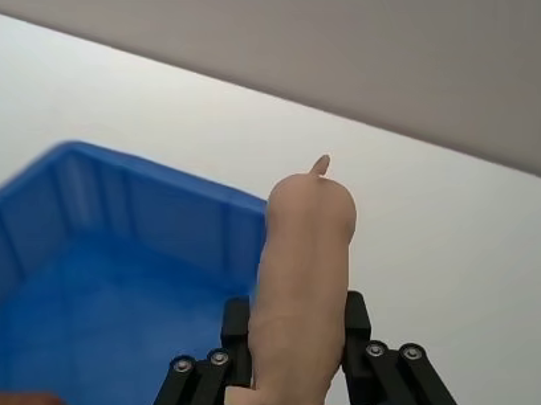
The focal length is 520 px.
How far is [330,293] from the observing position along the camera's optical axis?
15.2cm

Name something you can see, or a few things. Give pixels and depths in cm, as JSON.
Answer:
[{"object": "pig", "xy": [305, 271], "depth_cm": 15.2}, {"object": "box", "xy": [109, 192], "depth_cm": 35.6}]

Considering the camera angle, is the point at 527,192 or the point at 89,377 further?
the point at 527,192

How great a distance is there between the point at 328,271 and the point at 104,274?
0.239 m

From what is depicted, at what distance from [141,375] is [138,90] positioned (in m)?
0.327

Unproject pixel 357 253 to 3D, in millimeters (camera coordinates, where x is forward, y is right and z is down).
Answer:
(388, 64, 37)

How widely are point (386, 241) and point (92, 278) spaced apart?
0.700 feet

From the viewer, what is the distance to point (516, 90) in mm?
441

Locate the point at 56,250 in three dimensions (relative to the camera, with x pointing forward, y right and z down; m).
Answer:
(0.362, -0.147, 0.033)

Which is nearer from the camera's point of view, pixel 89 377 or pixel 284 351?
pixel 284 351

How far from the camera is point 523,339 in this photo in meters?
0.338

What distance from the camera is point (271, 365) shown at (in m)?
0.144

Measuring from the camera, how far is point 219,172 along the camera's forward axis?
0.449 meters

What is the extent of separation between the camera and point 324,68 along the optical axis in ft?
1.680

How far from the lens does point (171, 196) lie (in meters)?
0.332

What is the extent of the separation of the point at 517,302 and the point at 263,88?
12.98 inches

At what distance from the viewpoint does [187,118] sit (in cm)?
50.8

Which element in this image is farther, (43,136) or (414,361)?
(43,136)
